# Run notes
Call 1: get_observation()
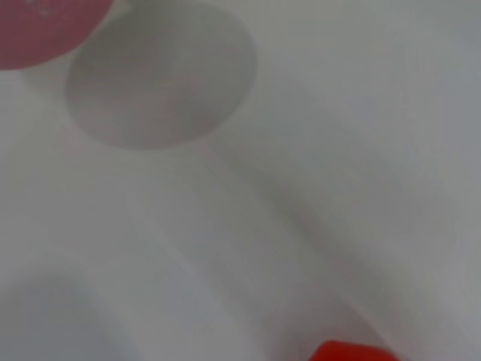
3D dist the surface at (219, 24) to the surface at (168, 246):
7.4 inches.
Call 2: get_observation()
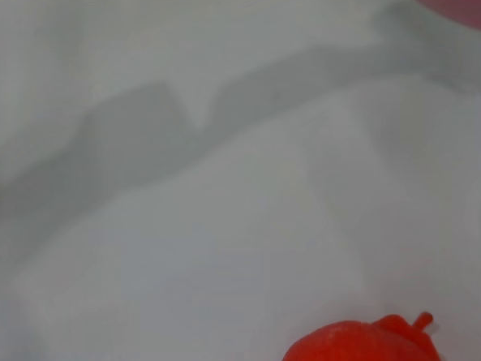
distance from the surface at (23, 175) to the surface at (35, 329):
5.1 inches.
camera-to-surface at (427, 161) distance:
11.6 inches.
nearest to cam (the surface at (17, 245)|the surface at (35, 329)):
The surface at (35, 329).
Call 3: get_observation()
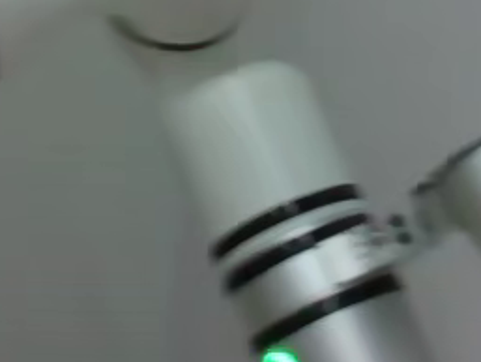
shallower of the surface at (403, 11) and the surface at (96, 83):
The surface at (403, 11).
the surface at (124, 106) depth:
57.0 inches.
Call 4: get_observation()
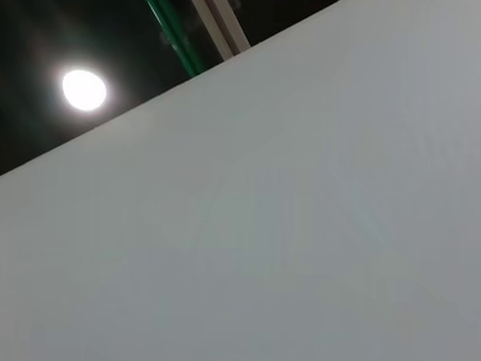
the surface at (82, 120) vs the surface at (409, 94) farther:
The surface at (82, 120).
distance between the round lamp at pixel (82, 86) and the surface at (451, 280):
123.4 inches.
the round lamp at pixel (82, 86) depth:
143.2 inches.
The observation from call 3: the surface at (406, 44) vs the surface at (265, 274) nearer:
The surface at (265, 274).
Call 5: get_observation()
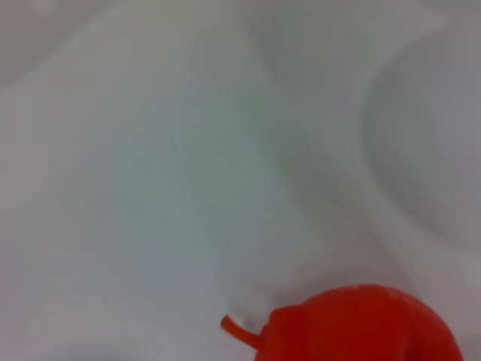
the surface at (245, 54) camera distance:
10.5 inches.
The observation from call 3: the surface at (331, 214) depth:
18.5 inches.
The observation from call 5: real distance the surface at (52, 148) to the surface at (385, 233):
7.1 inches.
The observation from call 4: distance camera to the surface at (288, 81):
43.5 inches.
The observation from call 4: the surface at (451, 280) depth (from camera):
27.0 inches.
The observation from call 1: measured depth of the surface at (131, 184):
12.3 inches.
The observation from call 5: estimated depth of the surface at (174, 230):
8.9 inches.
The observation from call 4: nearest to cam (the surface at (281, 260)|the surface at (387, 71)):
The surface at (281, 260).
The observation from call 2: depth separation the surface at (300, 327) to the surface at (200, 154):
3.8 inches.
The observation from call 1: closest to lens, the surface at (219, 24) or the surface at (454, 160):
The surface at (454, 160).
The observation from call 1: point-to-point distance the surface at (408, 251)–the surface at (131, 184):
7.3 inches.
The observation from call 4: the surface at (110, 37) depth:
142.5 inches.
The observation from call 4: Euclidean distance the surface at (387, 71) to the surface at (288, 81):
6.1 inches.
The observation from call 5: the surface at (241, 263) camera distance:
8.6 inches.
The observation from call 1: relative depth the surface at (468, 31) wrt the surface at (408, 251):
2.6 inches.
